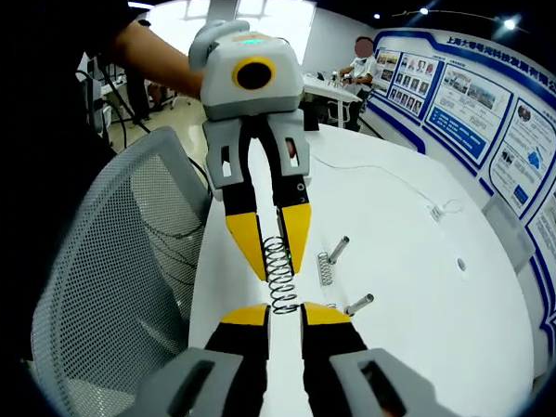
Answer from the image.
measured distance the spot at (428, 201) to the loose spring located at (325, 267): 47.6cm
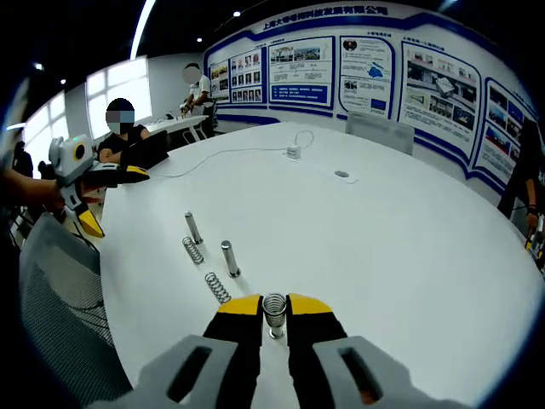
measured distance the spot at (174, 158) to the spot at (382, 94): 205.1cm
